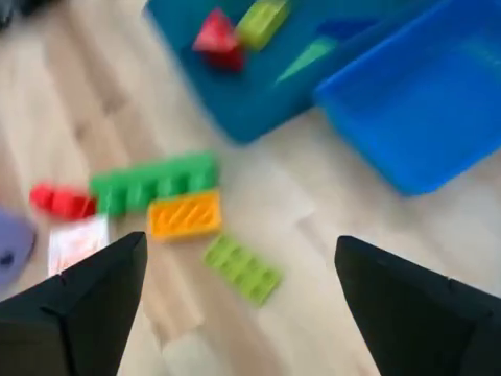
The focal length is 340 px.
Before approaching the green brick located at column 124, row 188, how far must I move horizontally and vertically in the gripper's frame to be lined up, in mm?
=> 94 to the left / 59 down
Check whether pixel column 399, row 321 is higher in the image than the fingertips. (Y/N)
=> N
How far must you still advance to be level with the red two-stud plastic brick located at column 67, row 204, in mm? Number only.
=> 207
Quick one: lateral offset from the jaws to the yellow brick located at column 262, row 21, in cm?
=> 4.5 to the right
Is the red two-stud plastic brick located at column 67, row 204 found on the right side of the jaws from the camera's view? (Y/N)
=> N
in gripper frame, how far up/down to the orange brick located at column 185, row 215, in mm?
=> 73 down
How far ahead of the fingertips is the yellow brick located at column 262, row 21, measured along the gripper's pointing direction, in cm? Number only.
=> 30.1
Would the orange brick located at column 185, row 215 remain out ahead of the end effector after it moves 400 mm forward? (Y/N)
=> N
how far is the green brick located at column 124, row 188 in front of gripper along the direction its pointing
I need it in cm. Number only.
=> 21.3
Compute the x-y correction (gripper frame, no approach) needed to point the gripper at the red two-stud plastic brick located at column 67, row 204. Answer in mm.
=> 150 to the left / 73 down
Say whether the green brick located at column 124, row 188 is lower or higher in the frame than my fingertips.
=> higher
